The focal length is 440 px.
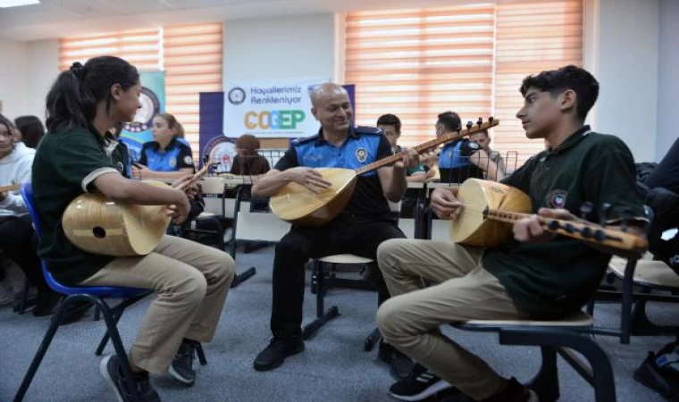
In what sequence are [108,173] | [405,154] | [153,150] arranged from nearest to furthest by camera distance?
[108,173] < [405,154] < [153,150]

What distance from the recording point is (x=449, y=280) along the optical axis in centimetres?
140

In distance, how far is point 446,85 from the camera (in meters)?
4.99

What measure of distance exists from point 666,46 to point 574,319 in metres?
4.34

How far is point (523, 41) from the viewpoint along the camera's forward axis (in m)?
4.80

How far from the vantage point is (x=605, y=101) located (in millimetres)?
4547

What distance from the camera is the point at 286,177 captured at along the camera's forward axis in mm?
2053

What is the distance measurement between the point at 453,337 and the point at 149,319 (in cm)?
138

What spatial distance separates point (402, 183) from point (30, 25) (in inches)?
231

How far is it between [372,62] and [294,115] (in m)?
1.11

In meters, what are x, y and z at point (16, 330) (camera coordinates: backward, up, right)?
(-2.23, -0.66, -1.63)

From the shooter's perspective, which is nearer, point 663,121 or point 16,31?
point 663,121

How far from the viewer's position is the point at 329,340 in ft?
6.86

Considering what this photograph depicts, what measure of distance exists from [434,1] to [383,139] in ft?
10.5

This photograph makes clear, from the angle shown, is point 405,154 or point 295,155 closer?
point 405,154

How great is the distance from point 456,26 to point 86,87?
4346 mm

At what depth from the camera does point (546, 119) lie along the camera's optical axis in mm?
1332

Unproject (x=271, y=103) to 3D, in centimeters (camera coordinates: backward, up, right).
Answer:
(-521, 115, -81)

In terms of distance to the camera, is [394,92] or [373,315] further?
[394,92]

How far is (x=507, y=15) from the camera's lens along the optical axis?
4.81 m

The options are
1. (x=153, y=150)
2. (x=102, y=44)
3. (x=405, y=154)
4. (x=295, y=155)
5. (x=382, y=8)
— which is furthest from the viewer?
(x=102, y=44)

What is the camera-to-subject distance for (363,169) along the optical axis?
1999 millimetres

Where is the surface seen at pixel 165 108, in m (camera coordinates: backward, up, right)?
(-5.83, 1.22, -2.29)
